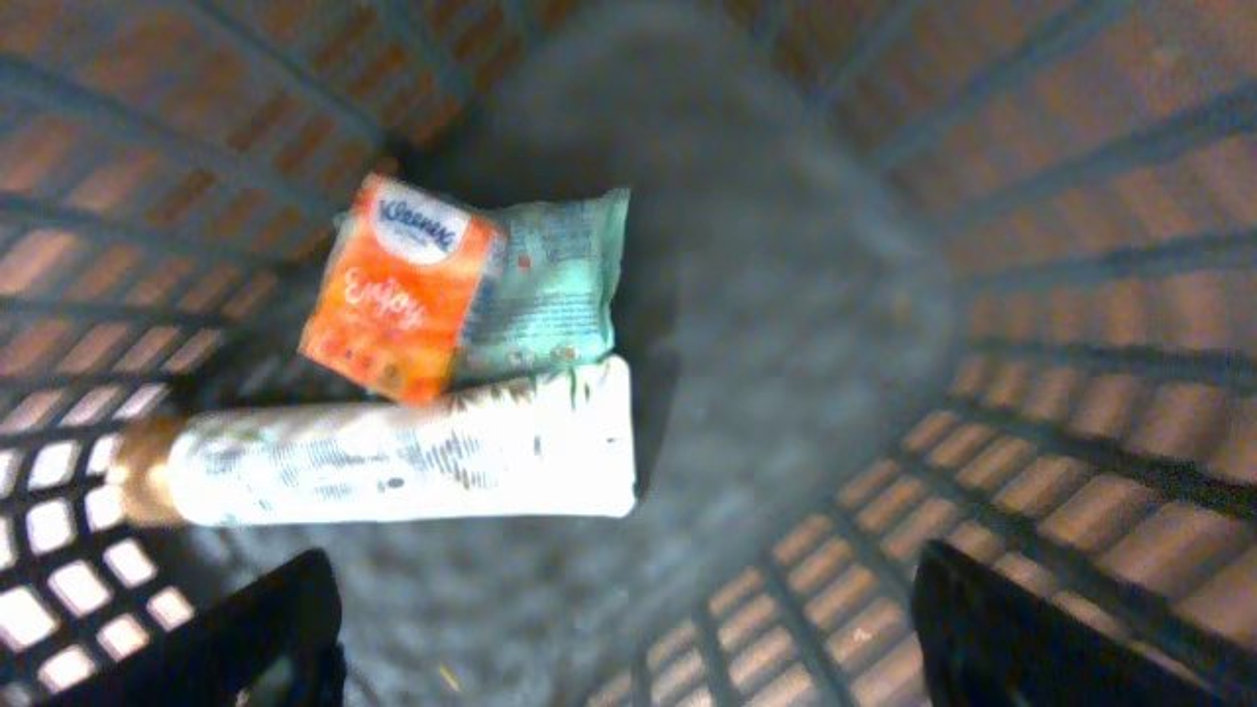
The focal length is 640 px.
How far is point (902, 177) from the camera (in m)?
0.260
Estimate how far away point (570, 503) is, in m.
0.284
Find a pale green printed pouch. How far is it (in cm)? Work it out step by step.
Location: (543, 330)
Endpoints: (532, 372), (550, 204)
Apparent size = sqrt((550 - 532)**2 + (372 - 204)**2) = 169 px
True size ~ 7.0 cm
Distance = focal length * true size / apparent size = 640 * 7.0 / 169 = 26.5 cm
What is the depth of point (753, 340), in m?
0.288
